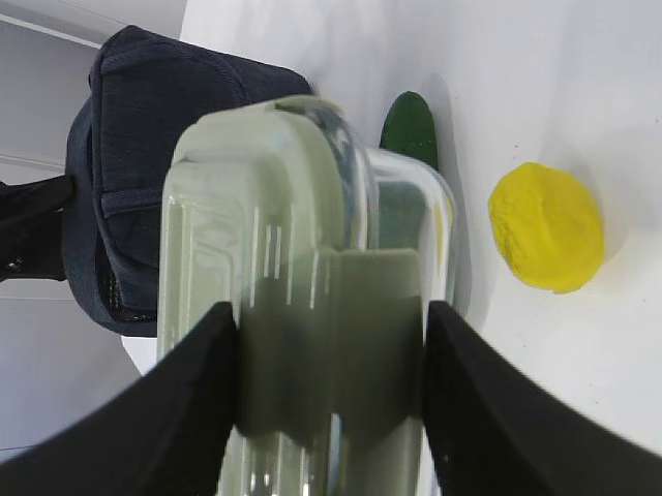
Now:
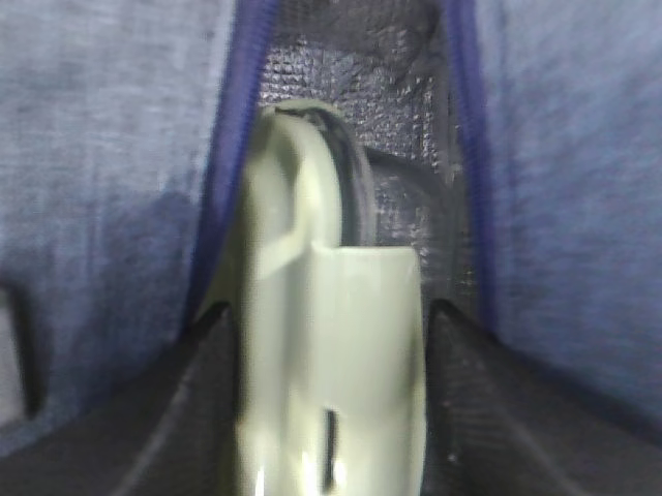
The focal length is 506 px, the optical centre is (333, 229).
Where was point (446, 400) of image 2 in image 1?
on the gripper
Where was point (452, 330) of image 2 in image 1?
on the gripper
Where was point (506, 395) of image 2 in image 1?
on the gripper
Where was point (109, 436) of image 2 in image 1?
on the gripper
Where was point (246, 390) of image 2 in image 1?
moved
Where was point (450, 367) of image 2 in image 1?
on the gripper
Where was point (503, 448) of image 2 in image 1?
on the gripper
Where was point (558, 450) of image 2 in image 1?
on the gripper
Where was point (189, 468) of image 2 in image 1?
on the gripper
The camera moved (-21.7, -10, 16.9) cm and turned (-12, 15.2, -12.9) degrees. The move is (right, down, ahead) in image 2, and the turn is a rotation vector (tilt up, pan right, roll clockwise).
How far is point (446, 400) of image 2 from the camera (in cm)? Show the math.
In image 1: it moves with the camera, so can't triangulate
Depth by eye ≈ 10.0 cm
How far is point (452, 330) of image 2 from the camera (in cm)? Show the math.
In image 1: it moves with the camera, so can't triangulate
Depth by eye ≈ 10.0 cm
